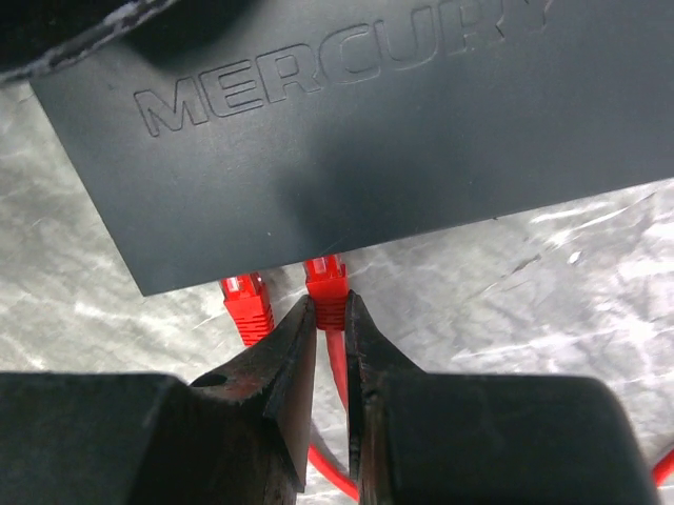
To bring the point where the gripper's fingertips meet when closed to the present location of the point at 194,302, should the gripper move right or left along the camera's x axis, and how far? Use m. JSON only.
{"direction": "left", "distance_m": 0.052}

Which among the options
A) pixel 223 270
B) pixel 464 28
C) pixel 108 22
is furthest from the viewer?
pixel 223 270

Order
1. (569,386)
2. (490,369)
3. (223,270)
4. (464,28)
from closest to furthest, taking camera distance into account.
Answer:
(569,386) → (464,28) → (223,270) → (490,369)

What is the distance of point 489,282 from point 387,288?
0.037 metres

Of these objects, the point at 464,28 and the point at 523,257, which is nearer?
the point at 464,28

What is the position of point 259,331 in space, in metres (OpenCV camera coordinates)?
(-0.030, 0.029, 0.146)

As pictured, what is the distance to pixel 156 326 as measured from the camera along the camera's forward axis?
0.539 feet

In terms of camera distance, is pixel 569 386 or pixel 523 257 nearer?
pixel 569 386

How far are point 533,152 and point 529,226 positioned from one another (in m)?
0.042

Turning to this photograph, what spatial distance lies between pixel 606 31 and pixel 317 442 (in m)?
0.184

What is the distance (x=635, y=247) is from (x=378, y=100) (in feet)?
0.359

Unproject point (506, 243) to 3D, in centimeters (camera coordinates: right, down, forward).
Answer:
(5.7, -0.2, 14.5)

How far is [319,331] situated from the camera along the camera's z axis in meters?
0.163

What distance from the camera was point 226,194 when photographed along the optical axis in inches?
4.51

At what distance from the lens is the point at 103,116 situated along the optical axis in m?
0.106

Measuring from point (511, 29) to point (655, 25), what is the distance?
3.2cm

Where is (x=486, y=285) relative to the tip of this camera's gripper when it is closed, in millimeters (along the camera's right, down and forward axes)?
(57, -5, 4)

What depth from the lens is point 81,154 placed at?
0.365 ft

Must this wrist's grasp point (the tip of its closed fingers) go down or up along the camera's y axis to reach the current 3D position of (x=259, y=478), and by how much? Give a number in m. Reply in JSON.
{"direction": "down", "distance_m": 0.018}

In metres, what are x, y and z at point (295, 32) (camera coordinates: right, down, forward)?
(-0.012, -0.051, 0.096)

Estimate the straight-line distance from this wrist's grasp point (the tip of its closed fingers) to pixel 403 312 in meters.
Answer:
0.030

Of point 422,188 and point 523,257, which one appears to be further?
point 523,257

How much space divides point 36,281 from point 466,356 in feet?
0.558

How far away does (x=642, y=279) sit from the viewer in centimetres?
15.0

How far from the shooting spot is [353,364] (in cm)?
8.4

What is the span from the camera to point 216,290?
156mm

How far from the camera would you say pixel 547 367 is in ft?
0.553
